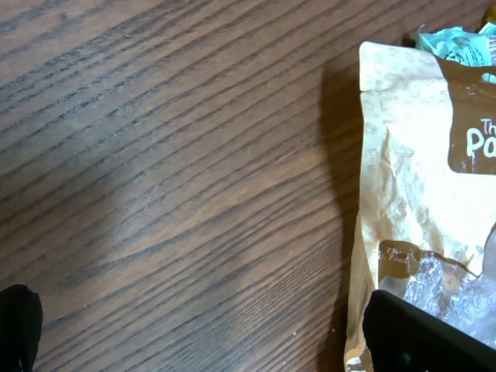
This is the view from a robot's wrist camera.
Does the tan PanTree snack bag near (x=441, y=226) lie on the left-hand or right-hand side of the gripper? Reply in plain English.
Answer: Compared with the jaws, the tan PanTree snack bag near (x=441, y=226) is off to the right.
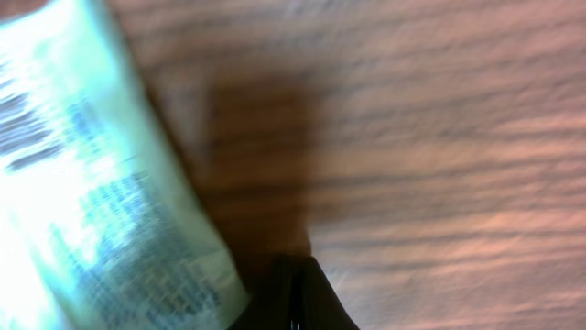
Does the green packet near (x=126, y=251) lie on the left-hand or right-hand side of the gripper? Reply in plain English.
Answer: Compared with the jaws, the green packet near (x=126, y=251) is off to the left.
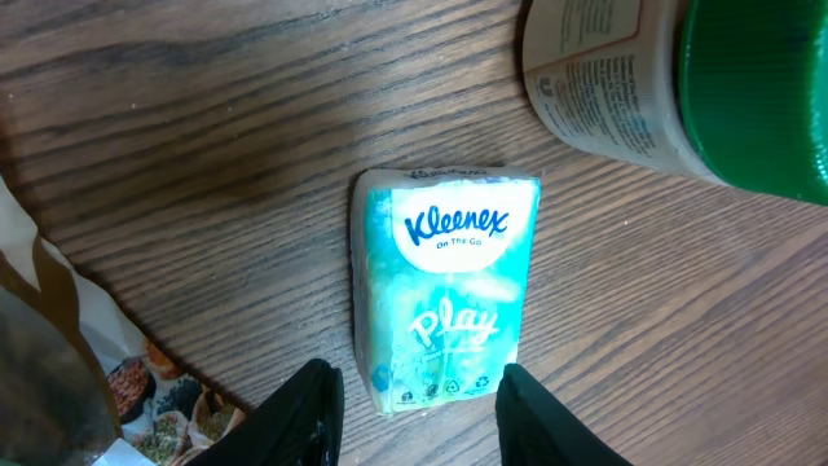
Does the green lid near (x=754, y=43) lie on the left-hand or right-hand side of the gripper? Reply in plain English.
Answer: Compared with the jaws, the green lid near (x=754, y=43) is off to the right.
